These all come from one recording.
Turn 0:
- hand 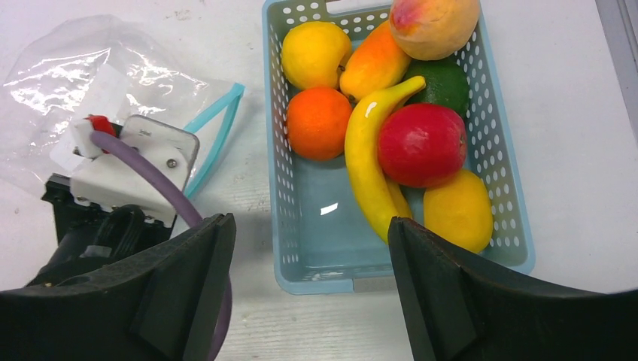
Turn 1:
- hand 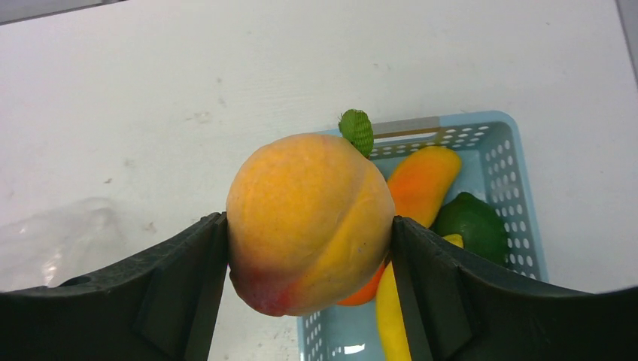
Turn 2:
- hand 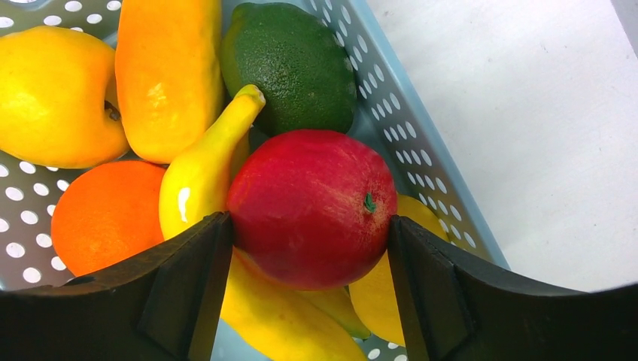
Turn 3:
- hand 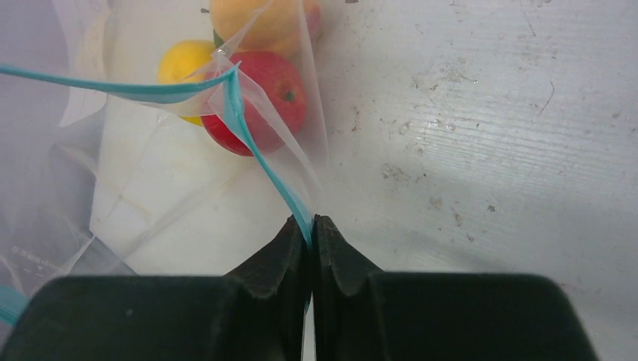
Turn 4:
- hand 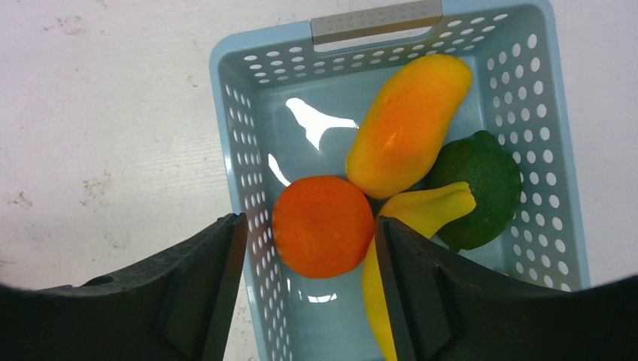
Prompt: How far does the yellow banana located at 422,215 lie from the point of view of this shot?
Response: 20.7 centimetres

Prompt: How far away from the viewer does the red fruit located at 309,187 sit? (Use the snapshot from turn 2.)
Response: 12.7 centimetres

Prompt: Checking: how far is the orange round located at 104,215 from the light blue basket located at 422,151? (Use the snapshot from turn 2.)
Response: 15.7 centimetres

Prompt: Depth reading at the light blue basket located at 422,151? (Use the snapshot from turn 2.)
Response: 15.2 centimetres

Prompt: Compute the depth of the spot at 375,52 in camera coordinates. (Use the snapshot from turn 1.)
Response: 41.1 centimetres

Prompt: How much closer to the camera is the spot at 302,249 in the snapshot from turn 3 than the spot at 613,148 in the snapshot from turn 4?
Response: 16.6 centimetres

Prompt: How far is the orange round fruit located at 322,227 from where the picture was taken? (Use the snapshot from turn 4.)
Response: 21.2 centimetres

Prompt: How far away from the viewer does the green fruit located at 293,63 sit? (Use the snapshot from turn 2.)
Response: 15.9 centimetres

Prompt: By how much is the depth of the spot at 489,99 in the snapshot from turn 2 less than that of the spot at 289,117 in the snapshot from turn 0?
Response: 11.2 centimetres

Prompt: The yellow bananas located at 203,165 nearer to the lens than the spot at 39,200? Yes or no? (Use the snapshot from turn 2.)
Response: yes

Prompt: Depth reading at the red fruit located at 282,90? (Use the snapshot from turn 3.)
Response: 22.8 centimetres

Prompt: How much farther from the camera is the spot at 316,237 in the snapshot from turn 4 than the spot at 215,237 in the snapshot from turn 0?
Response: 9.0 centimetres

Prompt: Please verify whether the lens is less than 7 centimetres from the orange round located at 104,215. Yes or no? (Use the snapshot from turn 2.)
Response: no

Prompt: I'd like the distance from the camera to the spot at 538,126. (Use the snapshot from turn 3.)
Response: 18.4 centimetres

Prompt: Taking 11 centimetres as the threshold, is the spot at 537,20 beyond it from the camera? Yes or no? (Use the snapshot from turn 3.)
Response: yes

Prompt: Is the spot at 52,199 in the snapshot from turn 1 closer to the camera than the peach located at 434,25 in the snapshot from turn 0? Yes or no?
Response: no

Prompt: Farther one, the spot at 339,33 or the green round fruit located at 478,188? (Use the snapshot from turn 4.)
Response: the green round fruit located at 478,188

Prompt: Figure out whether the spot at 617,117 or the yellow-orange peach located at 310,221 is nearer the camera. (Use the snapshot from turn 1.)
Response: the yellow-orange peach located at 310,221

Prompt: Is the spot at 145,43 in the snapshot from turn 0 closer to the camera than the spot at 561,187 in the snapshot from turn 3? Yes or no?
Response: no

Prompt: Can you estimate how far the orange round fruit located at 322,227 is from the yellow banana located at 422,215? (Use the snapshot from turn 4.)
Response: 6.4 centimetres

